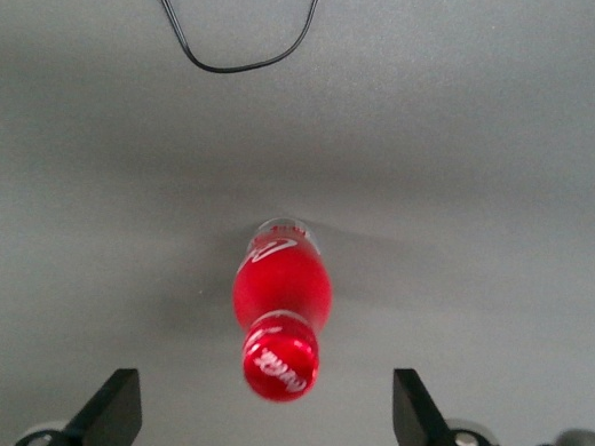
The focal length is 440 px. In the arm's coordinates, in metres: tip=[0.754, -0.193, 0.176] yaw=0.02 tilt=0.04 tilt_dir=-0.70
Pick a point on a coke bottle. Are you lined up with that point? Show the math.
Coke bottle: at (282, 318)
Spot straight below the gripper: (261, 376)
Offset right in the image ≈ 0.007 m
Offset up in the image ≈ 0.018 m
Image right, in the arm's axes = (cos(yaw), sin(yaw)) = (cos(0.02), sin(0.02)) = (1.000, 0.020)
Image up, in the arm's axes = (-sin(yaw), cos(yaw)) = (-0.020, 1.000)
Move = offset right · image right + offset up · image up = 0.007 · (1.000, 0.020) + 0.018 · (-0.020, 1.000) = (0.007, 0.018) m
New position = tip + move = (0.754, -0.193) + (0.007, 0.018) = (0.761, -0.175) m
Length of the move = √(0.007² + 0.018²) = 0.019 m
Lined up (within 0.02 m)? 0.019 < 0.02, so yes
